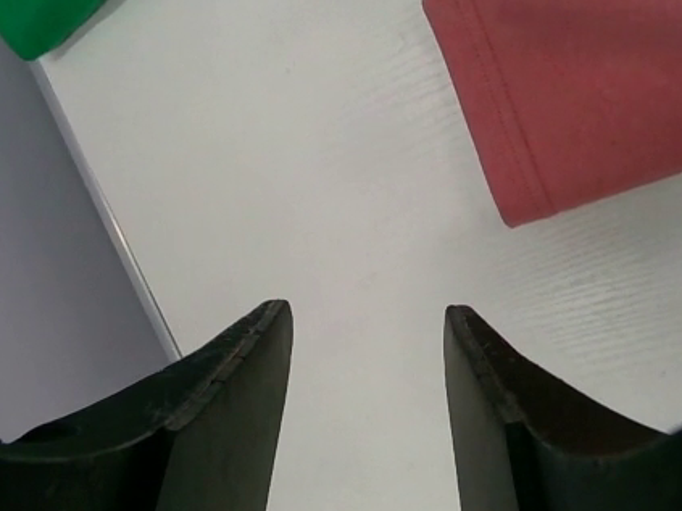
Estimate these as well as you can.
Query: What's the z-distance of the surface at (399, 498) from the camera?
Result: 329 millimeters
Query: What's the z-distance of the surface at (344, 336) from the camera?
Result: 317 millimeters
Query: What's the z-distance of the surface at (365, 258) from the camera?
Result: 299 millimeters
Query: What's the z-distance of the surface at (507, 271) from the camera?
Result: 268 millimeters
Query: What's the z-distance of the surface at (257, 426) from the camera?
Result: 122 millimeters
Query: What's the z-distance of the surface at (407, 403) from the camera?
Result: 311 millimeters
